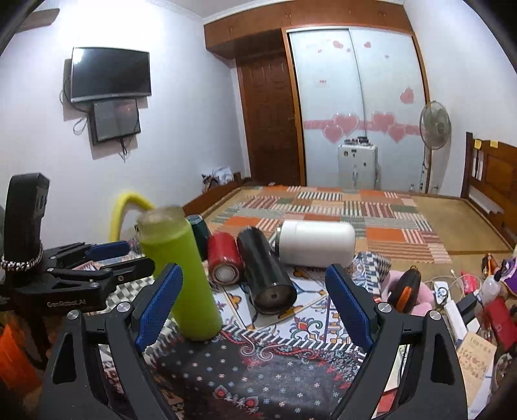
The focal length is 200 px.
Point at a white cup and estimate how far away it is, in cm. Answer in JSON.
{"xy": [317, 242], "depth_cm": 31.8}
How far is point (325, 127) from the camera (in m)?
1.885
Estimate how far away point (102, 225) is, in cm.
108.5
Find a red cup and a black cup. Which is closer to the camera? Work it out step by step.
Red cup: pixel (223, 258), depth ~ 32.6 cm
Black cup: pixel (268, 278), depth ~ 26.0 cm
Comparison: 26.0 < 32.6
Closer to the camera: black cup
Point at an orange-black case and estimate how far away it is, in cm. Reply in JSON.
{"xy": [407, 291], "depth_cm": 30.9}
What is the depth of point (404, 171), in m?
1.667
